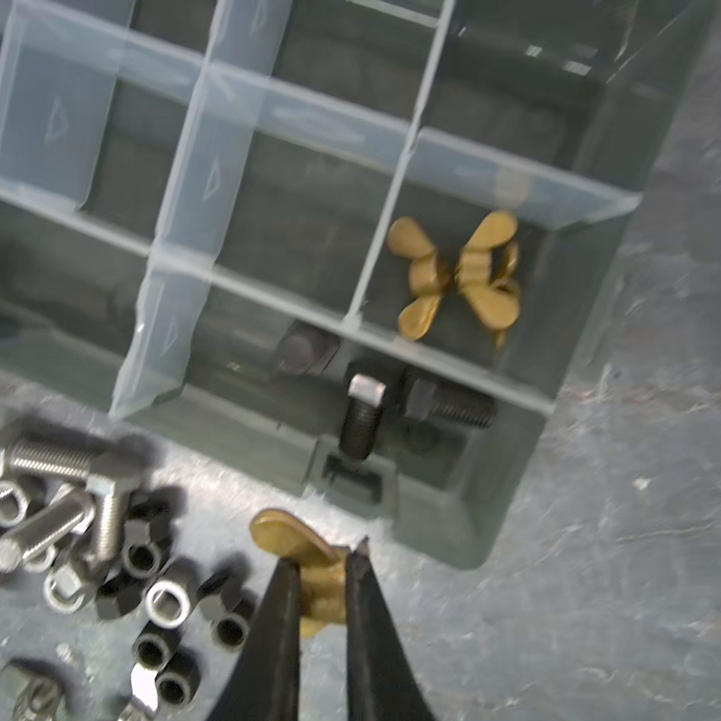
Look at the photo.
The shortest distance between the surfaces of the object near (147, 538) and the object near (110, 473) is 1.2 centimetres.
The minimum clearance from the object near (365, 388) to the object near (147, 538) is 11.4 centimetres.
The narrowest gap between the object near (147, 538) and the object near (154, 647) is 2.6 centimetres.
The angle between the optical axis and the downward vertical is 8°.
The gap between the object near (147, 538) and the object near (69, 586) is 1.5 centimetres.
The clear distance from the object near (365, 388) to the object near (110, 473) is 11.5 centimetres.
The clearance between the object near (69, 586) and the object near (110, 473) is 3.6 centimetres.
